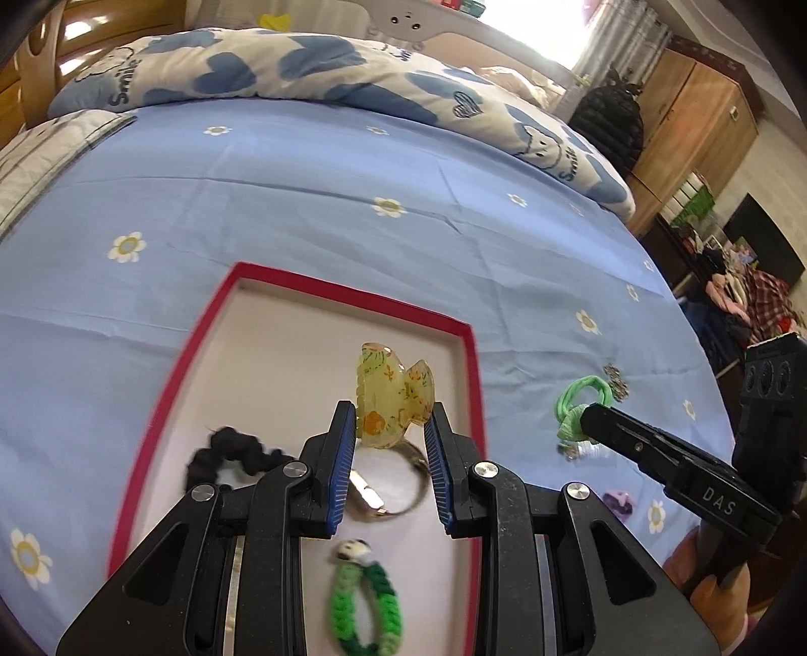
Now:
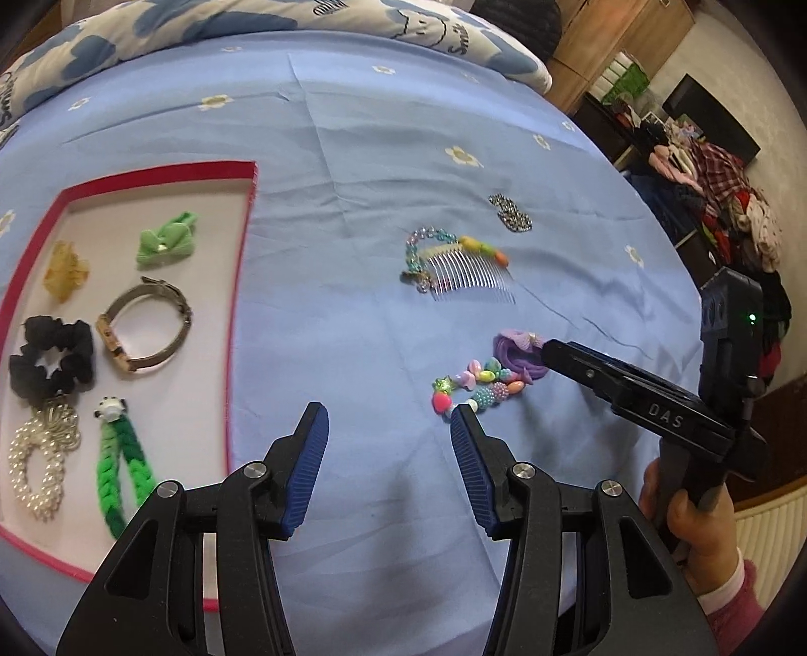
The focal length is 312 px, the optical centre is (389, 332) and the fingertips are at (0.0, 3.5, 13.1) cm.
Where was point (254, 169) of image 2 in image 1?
[470, 335]
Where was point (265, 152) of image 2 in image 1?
[456, 300]
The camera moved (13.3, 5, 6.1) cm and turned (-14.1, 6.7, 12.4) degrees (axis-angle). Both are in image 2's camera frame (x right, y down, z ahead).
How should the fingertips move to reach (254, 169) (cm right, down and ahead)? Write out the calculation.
Same point in image 1: (470, 335)
Lens distortion: too large to triangulate
Depth ~ 20.3 cm
Right of the camera ~ -10.5 cm
Down from the camera ~ -12.7 cm
Offset = (right, down, depth) - fingertips = (-10.5, -12.7, 20.3) - (0.0, 3.5, 13.1) = (-10.5, -16.2, 7.2) cm
Would the fingertips close on that exact spot? no
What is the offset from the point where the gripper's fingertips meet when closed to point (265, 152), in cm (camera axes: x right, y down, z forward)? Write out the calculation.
Same point in image 1: (456, 300)
Lens distortion: too large to triangulate
Depth ~ 24.4 cm
Right of the camera ~ -11.8 cm
Down from the camera ~ -17.1 cm
Offset = (right, down, depth) - fingertips = (-11.8, -17.1, 24.4) - (0.0, 3.5, 13.1) = (-11.8, -20.6, 11.3) cm
Would the fingertips close on that exact spot? no
